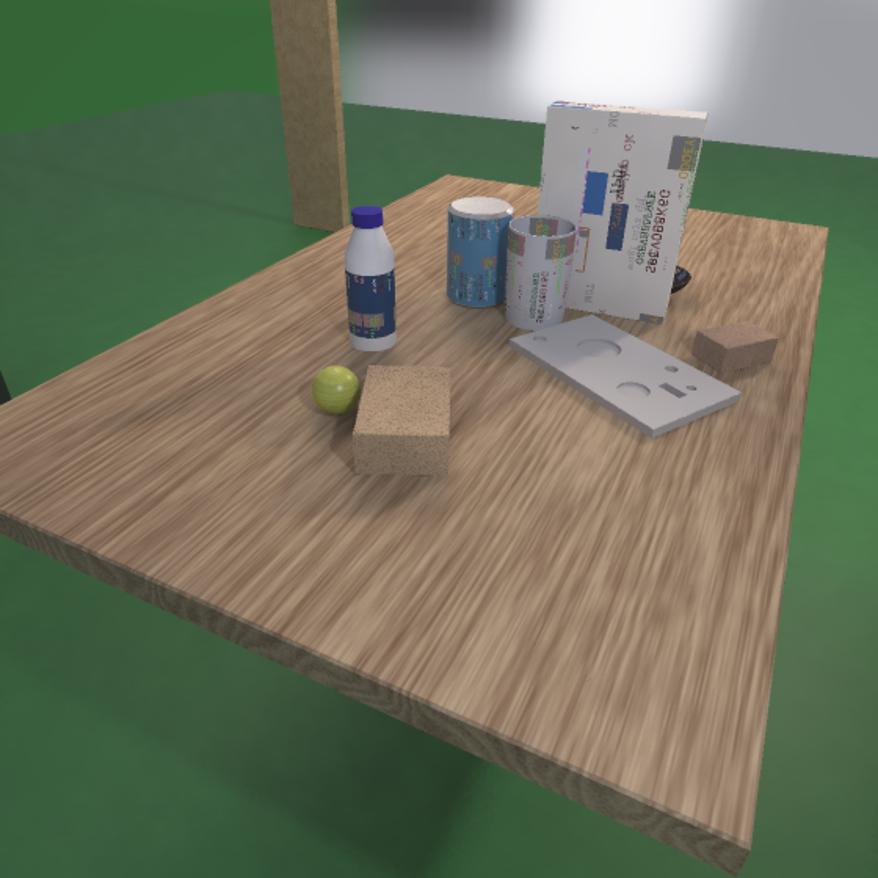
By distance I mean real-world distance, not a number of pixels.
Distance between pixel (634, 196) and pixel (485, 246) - 6.4 in
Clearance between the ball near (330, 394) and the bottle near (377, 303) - 3.8 in
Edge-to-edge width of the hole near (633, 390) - 1.2 in
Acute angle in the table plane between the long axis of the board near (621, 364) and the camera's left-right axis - 57°
